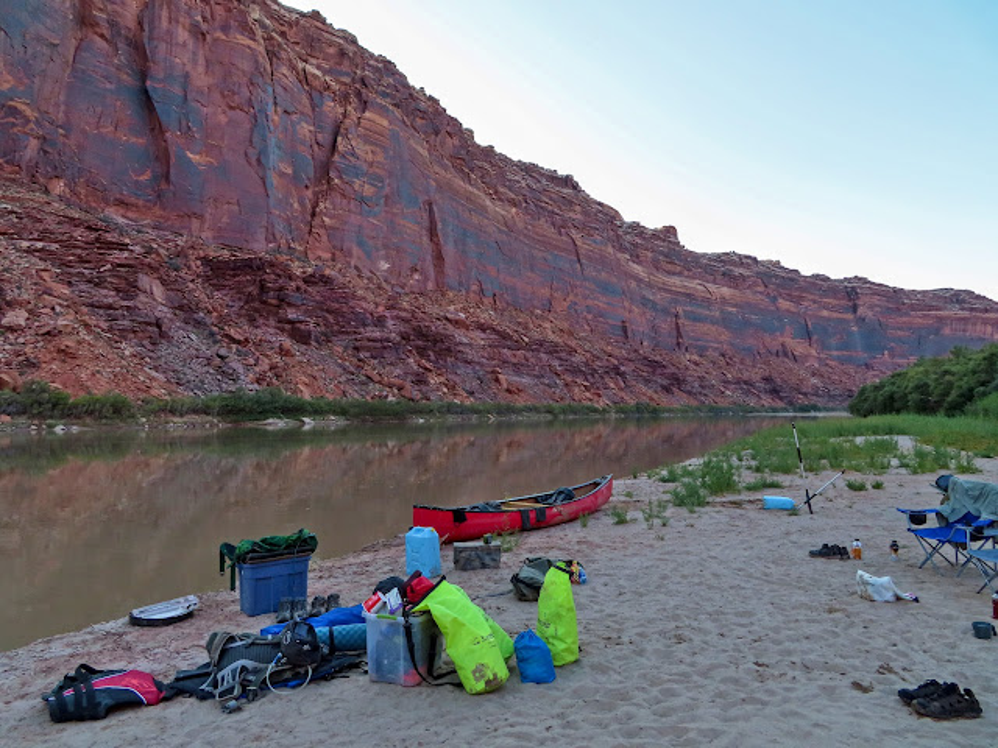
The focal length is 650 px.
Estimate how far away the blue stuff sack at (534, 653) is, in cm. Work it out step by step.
Opposite edges: (527, 629), (540, 684)
True size ≈ 35.4 cm
Apparent size = √((540 − 527)² + (684 − 629)²) = 57 px
Distance = focal length × true size ÷ apparent size = 650 × 35.4 ÷ 57 = 403.7 cm
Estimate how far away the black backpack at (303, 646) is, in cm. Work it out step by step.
Opposite edges: (301, 620), (301, 667)
True size ≈ 31.2 cm
Apparent size = 667 − 620 = 47 px
Distance = focal length × true size ÷ apparent size = 650 × 31.2 ÷ 47 = 431.5 cm
